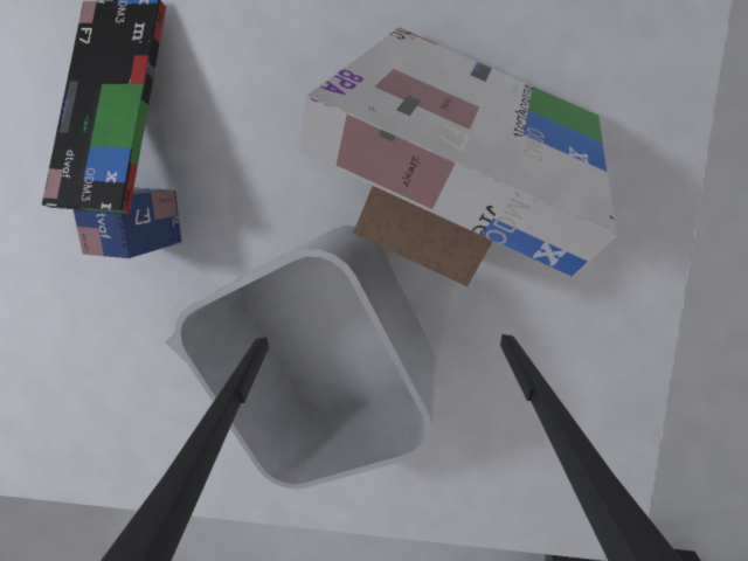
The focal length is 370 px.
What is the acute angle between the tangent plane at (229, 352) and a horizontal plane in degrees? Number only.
90

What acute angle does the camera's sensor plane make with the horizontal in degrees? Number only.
20

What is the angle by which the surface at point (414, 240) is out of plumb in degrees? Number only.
90

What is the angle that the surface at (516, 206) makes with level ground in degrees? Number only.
29

